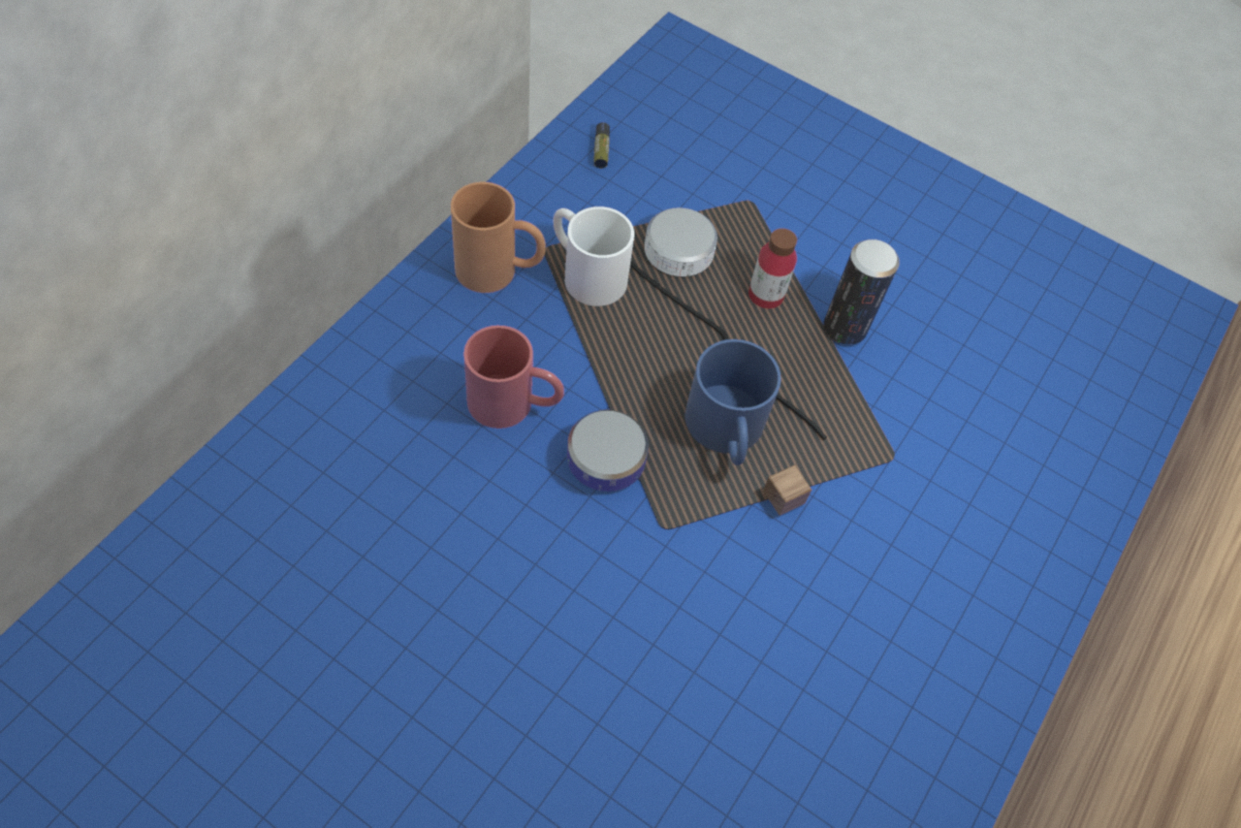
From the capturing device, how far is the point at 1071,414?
1271 millimetres

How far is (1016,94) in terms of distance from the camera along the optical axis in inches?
107.83

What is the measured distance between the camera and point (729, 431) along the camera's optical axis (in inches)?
45.84

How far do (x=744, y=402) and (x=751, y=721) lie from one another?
0.36 m

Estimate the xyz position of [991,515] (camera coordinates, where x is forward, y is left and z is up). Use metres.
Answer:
(1.192, -0.400, -0.109)

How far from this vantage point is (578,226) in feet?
4.15

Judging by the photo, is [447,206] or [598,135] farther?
[447,206]

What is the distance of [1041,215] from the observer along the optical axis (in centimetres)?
143.3

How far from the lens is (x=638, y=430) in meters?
1.17

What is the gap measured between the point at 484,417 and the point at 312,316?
0.63 m

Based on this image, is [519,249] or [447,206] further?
[447,206]

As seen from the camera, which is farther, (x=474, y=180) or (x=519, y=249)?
(x=474, y=180)

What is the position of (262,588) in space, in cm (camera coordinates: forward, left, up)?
(108.2, 35.1, -17.0)

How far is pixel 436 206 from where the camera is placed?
6.053ft

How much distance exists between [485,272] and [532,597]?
38.6cm

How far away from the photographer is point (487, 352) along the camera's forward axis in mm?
1188

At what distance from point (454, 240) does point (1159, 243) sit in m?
1.91
